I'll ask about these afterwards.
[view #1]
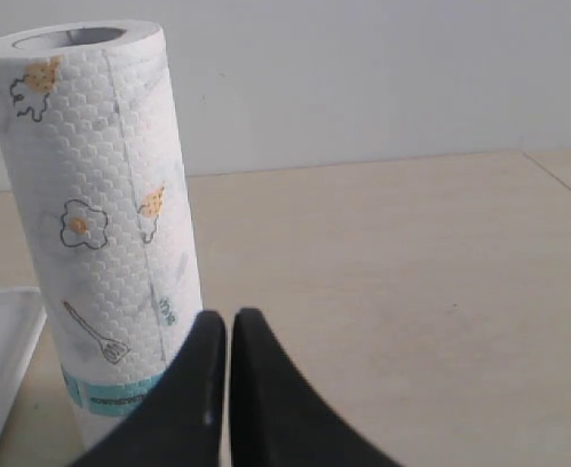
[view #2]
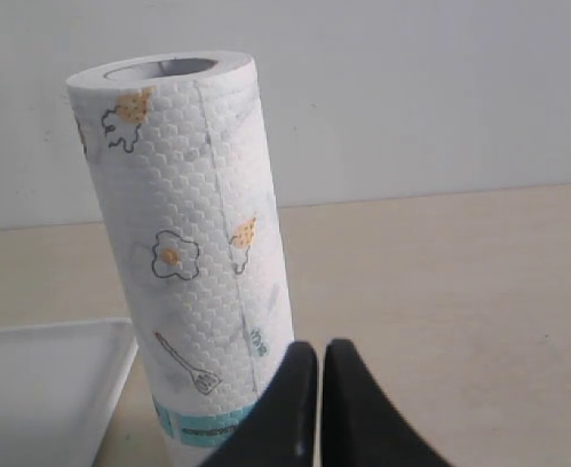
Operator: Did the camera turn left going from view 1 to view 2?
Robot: yes
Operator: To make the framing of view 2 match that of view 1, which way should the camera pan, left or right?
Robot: right
